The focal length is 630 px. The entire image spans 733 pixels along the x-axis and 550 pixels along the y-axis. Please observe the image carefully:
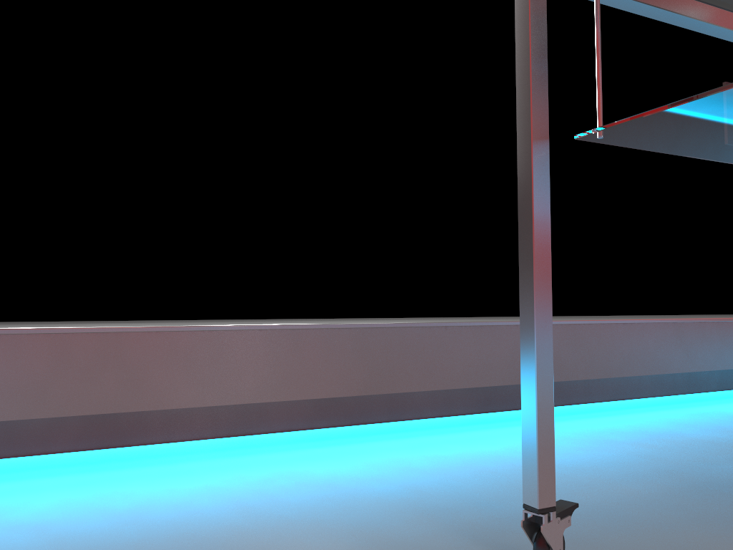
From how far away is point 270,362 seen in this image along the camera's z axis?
126cm

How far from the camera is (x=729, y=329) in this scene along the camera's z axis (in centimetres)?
190

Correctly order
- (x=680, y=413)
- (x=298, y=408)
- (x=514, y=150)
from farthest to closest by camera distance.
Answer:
(x=514, y=150) → (x=680, y=413) → (x=298, y=408)

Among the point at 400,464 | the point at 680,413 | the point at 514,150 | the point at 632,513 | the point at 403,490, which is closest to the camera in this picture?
the point at 632,513

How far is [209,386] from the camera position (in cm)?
120

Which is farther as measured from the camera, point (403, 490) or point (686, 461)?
point (686, 461)

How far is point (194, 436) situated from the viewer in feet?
4.53

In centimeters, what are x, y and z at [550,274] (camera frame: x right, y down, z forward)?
(20, 0, 68)

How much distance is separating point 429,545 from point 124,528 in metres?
0.40

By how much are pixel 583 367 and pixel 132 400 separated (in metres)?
1.09

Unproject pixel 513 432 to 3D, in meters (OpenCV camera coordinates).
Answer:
(0.34, 0.36, 1.46)

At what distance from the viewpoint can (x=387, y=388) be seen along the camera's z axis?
4.51 ft

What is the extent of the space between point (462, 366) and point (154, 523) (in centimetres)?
81

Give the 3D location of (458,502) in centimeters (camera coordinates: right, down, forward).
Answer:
(13, 33, 93)

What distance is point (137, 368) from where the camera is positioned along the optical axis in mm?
1146

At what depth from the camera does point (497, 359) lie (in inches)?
59.5

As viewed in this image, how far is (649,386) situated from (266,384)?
4.42 feet

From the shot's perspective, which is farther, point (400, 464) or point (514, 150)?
point (514, 150)

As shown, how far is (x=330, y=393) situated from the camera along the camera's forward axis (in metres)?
1.31

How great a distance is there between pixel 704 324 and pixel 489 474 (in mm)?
1110

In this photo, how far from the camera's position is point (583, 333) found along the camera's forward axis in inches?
64.4

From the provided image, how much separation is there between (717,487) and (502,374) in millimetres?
569

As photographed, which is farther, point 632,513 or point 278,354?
point 278,354
